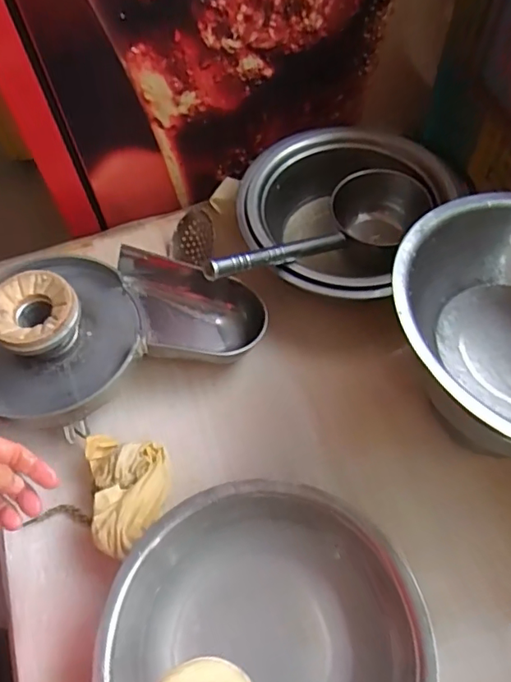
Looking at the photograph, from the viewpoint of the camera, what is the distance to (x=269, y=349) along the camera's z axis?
760 mm

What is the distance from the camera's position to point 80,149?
2.757 ft

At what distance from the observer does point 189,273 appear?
0.777 meters

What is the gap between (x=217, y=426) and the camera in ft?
2.375

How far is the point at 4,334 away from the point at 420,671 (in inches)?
22.19

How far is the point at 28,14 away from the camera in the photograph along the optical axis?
2.148ft

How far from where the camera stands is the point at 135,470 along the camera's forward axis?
0.642 meters

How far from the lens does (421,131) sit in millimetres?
960

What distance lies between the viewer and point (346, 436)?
696 mm

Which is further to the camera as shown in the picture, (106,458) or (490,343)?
(106,458)

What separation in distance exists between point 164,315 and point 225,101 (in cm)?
33.8

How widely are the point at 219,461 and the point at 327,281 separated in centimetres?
27.8

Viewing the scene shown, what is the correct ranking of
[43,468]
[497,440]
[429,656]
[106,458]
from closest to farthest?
[43,468] → [429,656] → [497,440] → [106,458]

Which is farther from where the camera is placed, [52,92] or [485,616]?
[52,92]

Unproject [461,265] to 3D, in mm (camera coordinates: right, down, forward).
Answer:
(233, -85, 601)

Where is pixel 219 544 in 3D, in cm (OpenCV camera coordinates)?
(-4.0, 22.9, 59.7)

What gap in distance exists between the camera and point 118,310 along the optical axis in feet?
2.416

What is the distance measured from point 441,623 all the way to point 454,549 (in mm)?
80

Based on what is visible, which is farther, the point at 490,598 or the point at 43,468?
the point at 490,598

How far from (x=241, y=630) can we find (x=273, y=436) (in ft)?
0.770

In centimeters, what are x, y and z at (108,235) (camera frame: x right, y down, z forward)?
(-24.3, -17.4, 87.6)

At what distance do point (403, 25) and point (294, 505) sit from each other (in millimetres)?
714

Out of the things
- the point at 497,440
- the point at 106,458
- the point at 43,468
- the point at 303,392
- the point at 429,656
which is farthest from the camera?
the point at 303,392
